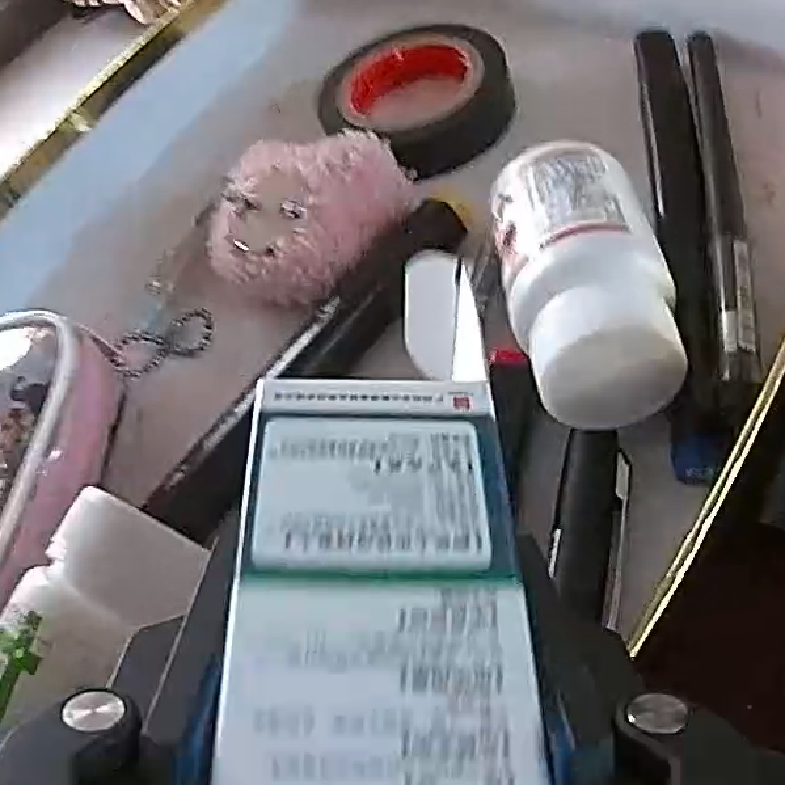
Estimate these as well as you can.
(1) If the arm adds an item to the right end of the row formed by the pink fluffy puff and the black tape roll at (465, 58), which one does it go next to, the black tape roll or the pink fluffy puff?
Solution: the black tape roll
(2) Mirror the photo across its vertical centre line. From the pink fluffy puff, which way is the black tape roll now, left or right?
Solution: left
